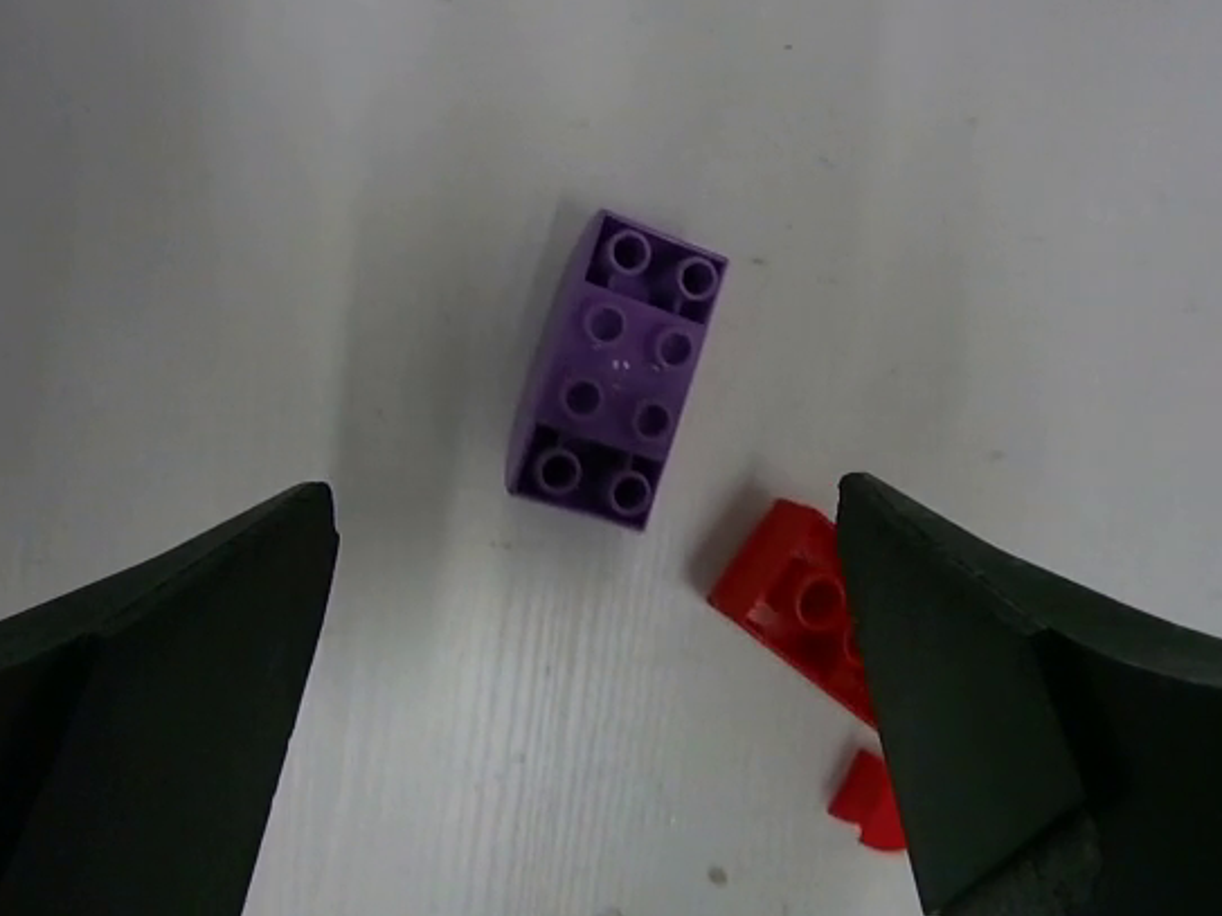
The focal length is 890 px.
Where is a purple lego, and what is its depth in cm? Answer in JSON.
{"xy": [615, 365], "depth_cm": 18.7}
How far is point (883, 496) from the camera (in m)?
0.130
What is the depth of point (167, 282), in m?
0.179
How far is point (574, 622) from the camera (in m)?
0.206
